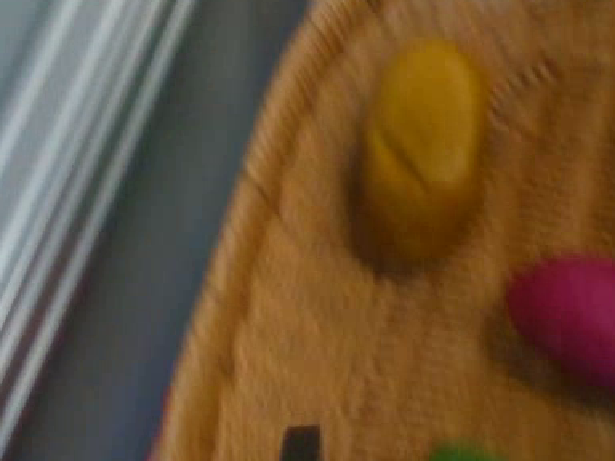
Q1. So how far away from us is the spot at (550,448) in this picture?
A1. The spot at (550,448) appears at a camera distance of 13.8 inches.

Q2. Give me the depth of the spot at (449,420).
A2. From the look of it, the spot at (449,420) is 14.4 inches from the camera.

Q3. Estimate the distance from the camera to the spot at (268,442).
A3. The scene depth at the spot at (268,442) is 14.3 inches.

